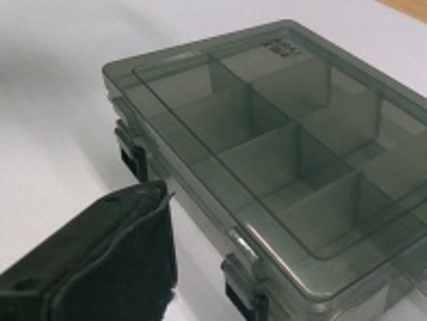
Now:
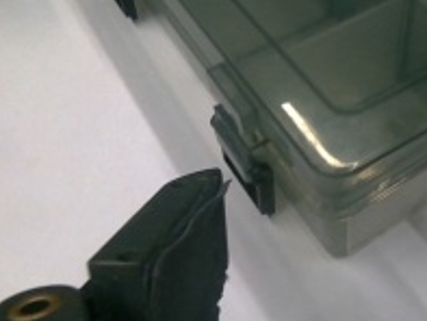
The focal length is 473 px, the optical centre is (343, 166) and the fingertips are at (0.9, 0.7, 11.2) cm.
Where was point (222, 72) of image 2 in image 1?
[235, 232]
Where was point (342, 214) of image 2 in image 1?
out of view
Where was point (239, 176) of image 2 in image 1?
[242, 306]
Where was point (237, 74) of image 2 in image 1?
[246, 234]
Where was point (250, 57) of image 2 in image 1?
[254, 221]
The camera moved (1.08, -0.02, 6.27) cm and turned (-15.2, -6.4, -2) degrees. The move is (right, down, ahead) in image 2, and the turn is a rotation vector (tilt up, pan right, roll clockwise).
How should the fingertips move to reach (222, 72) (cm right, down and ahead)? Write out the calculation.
Same point in image 1: (235, 232)
Lens distortion: small
With the camera's turn undone = (235, 232) rotated by (15.2, 6.4, 2) degrees = (290, 103)
Shift in x = 290 - 222 = 68 px
Pixels from centre = 290 - 343 = -53 px
Depth = (focal length * move right - pixels from centre * move ahead) / shift = (473 * 1.08 - (-53) * 6.27) / 68 = (510.84 - (-332.31)) / 68 = 843.15 / 68 = 12.4 cm
Right of the camera = (x - centre x) * depth / focal length = (222 - 343) * 12.4 / 473 = -3.2 cm
Down from the camera = (y - centre y) * depth / focal length = (72 - 166) * 12.4 / 473 = -2.5 cm
From the fingertips = (right, down, depth) - fingertips = (-3.2, -2.5, 12.4) - (0.9, 0.7, 11.2) = (-4.1, -3.2, 1.2) cm
Between the fingers? no
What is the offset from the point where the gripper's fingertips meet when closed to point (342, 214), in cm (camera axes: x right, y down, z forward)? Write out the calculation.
Same point in image 1: out of view, so can't triangulate
Depth by eye ~ 11.4 cm
Right of the camera = (x - centre x) * depth / focal length = (342 - 343) * 11.4 / 473 = 0.0 cm
Down from the camera = (y - centre y) * depth / focal length = (214 - 166) * 11.4 / 473 = 1.2 cm
From the fingertips = (right, down, depth) - fingertips = (0.0, 1.2, 11.4) - (0.9, 0.7, 11.2) = (-0.9, 0.5, 0.2) cm
Between the fingers? yes
